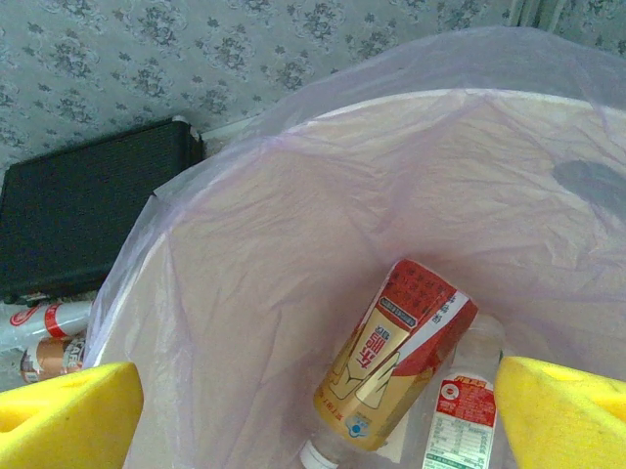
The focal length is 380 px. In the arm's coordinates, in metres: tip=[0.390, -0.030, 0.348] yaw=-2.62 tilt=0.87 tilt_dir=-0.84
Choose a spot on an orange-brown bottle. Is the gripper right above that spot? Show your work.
Orange-brown bottle: pixel (391, 357)
Going straight down, the gripper lands at: (388, 388)
Gap right in the image ≈ 0.004 m
Gap up in the image ≈ 0.022 m
Image right, in the arm's axes = (cos(yaw), sin(yaw)) = (cos(-2.62), sin(-2.62)) = (-0.867, -0.498)
Image up, in the arm's axes = (-sin(yaw), cos(yaw)) = (0.498, -0.867)
Move = gap right × image right + gap up × image up = 0.004 × (-0.867, -0.498) + 0.022 × (0.498, -0.867) = (0.007, -0.021) m
New position = tip + move = (0.390, -0.030) + (0.007, -0.021) = (0.397, -0.051) m
Length of the move = √(0.007² + (-0.021)²) = 0.022 m
Lined up (within 0.02 m)? 0.022 ≥ 0.02, so no
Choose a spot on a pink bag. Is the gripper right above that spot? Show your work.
Pink bag: pixel (245, 244)
Going straight down, the gripper lands at: (388, 388)
Gap right in the image ≈ -0.057 m
Gap up in the image ≈ 0.070 m
Image right, in the arm's axes = (cos(yaw), sin(yaw)) = (cos(-2.62), sin(-2.62)) = (-0.867, -0.498)
Image up, in the arm's axes = (-sin(yaw), cos(yaw)) = (0.498, -0.867)
Move = gap right × image right + gap up × image up = -0.057 × (-0.867, -0.498) + 0.070 × (0.498, -0.867) = (0.084, -0.032) m
New position = tip + move = (0.390, -0.030) + (0.084, -0.032) = (0.474, -0.062) m
Length of the move = √(0.084² + (-0.032)²) = 0.090 m
Lined up (within 0.02 m)? 0.090 ≥ 0.02, so no
